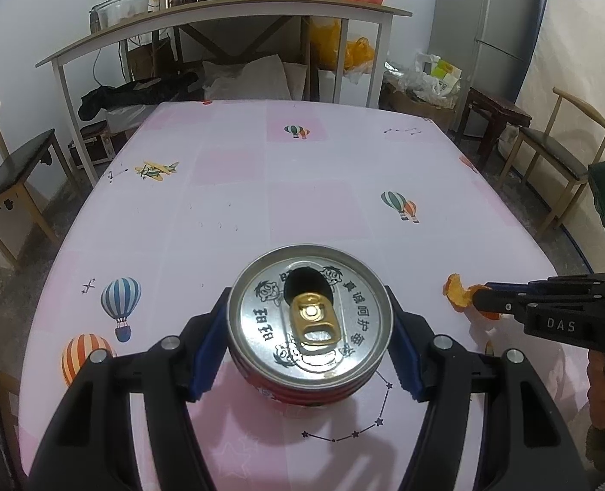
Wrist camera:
Question: What depth would a depth sensor at the camera report for the cluttered shelf table seen at <229, 7>?
Answer: The camera is 445 mm from the cluttered shelf table seen at <229, 7>.

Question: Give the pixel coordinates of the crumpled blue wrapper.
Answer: The camera can't see the crumpled blue wrapper from here.

Question: Give a pixel on an opened red can, and its distance along the optical axis in mm.
Answer: <310, 329>, 90 mm

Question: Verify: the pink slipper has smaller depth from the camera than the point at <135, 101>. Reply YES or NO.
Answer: I can't see the pink slipper here.

